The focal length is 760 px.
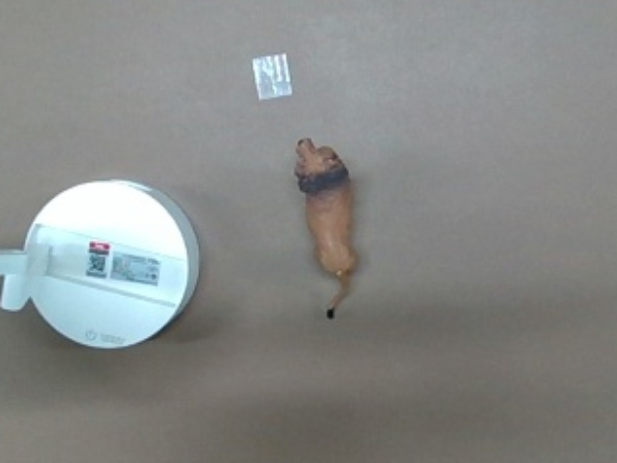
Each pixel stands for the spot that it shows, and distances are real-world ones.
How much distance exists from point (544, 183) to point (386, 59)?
5.64 inches

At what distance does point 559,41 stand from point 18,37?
0.39 metres

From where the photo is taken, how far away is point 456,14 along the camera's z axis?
529 mm

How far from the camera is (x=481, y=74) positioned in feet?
1.75

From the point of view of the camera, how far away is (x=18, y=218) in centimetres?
56.5

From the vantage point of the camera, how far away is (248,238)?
0.56 metres

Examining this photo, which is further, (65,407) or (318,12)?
(65,407)

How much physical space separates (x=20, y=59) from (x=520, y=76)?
0.36 m

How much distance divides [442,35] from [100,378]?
0.36 m

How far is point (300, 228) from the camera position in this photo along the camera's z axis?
551mm

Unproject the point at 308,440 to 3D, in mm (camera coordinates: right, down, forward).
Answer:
(0, 157, 565)

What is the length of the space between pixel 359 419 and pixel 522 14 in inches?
12.41

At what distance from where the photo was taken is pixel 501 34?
0.53 metres

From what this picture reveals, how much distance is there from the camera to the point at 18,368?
0.58 metres

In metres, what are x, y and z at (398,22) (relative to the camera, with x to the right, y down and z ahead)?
(0.063, -0.148, 0.532)

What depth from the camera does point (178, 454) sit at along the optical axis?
22.58 inches

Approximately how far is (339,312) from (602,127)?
229 millimetres

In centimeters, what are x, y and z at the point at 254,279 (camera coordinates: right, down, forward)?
(-4.0, 3.5, 55.7)

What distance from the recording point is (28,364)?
0.57 m
